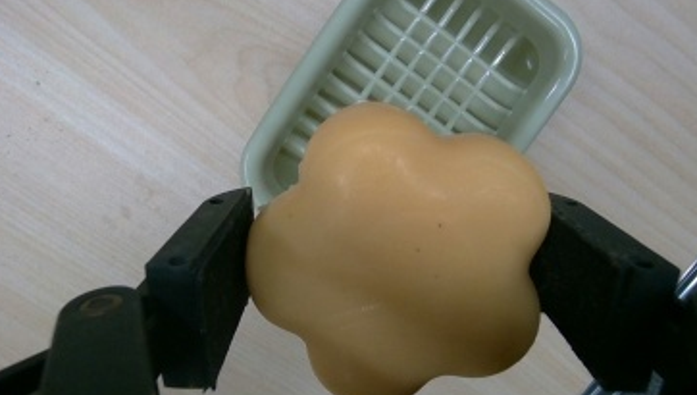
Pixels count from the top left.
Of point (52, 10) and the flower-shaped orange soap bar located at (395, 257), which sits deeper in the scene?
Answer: point (52, 10)
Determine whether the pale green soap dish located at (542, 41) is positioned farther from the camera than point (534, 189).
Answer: yes
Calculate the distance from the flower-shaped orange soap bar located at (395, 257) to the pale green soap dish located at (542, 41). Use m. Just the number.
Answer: 0.125
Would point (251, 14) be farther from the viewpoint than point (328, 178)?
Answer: yes
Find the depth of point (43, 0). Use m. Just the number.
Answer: 0.172
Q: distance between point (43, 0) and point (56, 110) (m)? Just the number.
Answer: 0.045
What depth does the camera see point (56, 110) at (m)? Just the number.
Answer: 0.180
